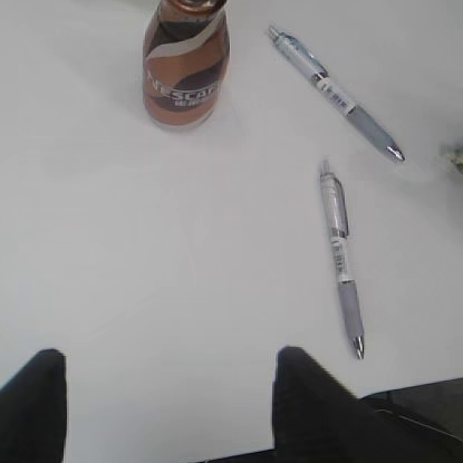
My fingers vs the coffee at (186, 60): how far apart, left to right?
1.1 cm to the right
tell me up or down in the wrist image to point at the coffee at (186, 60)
Up
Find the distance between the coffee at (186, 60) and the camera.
33.5 cm
